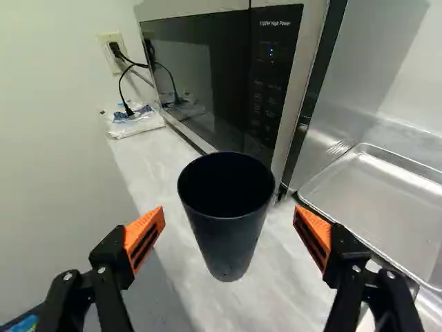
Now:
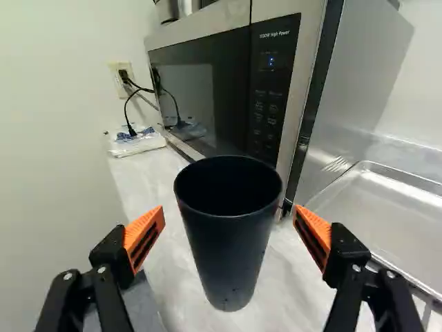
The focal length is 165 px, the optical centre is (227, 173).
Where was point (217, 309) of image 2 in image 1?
[218, 280]
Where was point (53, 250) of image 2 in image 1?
[65, 225]
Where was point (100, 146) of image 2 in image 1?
[98, 127]
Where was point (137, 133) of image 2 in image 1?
[134, 112]
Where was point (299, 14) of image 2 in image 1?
[301, 5]
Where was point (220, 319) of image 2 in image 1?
[220, 287]
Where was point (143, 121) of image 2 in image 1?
[138, 98]
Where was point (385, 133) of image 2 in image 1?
[387, 115]
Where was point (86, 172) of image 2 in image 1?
[87, 152]
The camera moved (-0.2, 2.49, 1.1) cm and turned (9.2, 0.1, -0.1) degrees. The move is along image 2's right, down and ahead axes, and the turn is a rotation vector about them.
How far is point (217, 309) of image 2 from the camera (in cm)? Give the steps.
In image 1: (218, 280)
Lens distortion: small
Corrected for the turn = (218, 280) rotated by (-9.2, -0.1, 0.1) degrees = (216, 322)
Shift in y = 322 - 309 = 13 px
Pixels from centre = 322 - 173 = 149 px
Depth = (focal length · move down - pixels from centre · move ahead) / shift = (165 · 2.49 - 149 · 1.1) / 13 = (410.85 - 163.9) / 13 = 246.95 / 13 = 19.0 cm
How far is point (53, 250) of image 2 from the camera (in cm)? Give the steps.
In image 1: (65, 225)
Lens distortion: too large to triangulate
Estimated depth ≈ 69.1 cm
